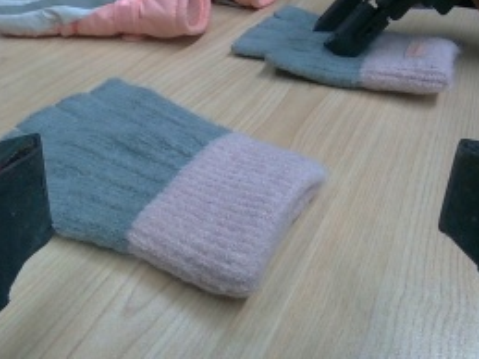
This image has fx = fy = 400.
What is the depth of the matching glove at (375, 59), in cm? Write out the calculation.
Real size ≈ 15.2 cm
Endpoints: (246, 31), (452, 76)
Size in the image = √((452 - 246)² + (76 - 31)²) = 211 px
Depth = focal length · real size / size in the image = 400 · 15.2 / 211 = 28.8 cm
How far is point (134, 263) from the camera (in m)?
0.157
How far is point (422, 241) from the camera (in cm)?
16.5
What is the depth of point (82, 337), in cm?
13.3
